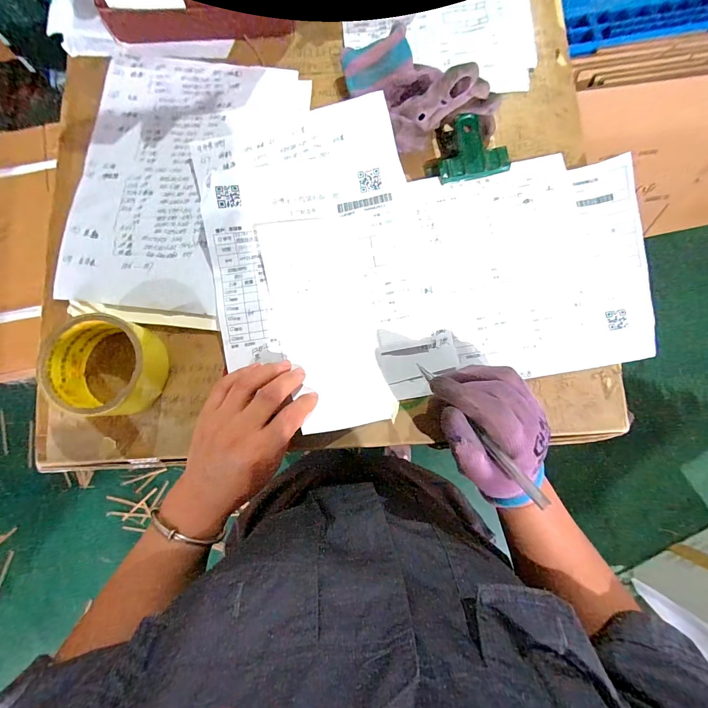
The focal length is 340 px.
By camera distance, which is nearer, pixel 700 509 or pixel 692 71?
pixel 692 71

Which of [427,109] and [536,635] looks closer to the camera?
[536,635]

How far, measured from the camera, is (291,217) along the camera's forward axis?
1.150 ft

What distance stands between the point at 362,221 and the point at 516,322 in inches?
7.40

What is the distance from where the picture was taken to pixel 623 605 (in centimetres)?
29.2

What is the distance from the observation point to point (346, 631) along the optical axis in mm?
202

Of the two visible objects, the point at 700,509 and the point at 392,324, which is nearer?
the point at 392,324

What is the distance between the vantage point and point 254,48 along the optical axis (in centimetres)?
40.1

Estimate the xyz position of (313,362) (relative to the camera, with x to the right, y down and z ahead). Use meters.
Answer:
(-0.040, 0.008, 0.335)

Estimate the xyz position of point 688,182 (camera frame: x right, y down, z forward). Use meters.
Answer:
(1.126, -0.577, 1.144)

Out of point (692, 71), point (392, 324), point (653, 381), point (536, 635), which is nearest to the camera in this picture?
point (536, 635)

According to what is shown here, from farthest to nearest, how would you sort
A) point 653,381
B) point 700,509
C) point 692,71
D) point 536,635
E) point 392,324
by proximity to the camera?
point 653,381 → point 700,509 → point 692,71 → point 392,324 → point 536,635

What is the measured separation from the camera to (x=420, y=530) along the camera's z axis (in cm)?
29.3

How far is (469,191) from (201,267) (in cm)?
28.9

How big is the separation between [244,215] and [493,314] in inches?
10.62

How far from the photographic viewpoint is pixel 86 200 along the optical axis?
35.4 cm

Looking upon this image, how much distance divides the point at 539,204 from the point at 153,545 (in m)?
0.494

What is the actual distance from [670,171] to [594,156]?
0.241m

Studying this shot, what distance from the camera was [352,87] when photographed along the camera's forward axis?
0.378 metres

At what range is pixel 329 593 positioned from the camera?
0.750 ft

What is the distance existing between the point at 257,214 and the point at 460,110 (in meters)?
0.235

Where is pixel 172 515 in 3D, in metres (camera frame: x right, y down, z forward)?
(-0.156, 0.139, 0.292)

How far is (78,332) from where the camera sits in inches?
12.05
